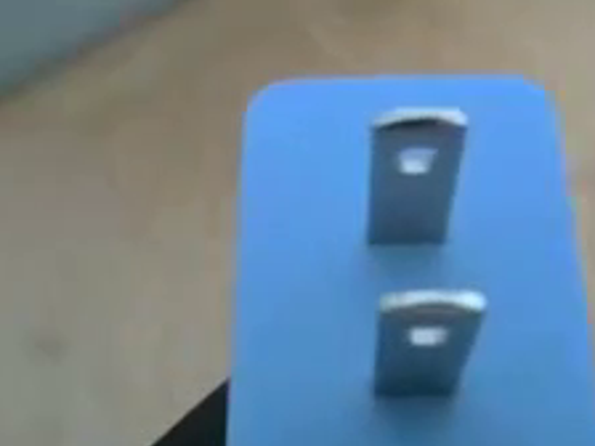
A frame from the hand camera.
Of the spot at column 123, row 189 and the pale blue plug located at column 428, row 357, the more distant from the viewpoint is the spot at column 123, row 189.
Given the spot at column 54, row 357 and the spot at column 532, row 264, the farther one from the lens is the spot at column 54, row 357.
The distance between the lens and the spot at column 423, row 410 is 0.069 meters.
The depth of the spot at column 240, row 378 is 0.071 meters.
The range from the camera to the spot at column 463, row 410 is 0.069 meters.
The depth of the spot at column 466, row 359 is 0.065 meters.
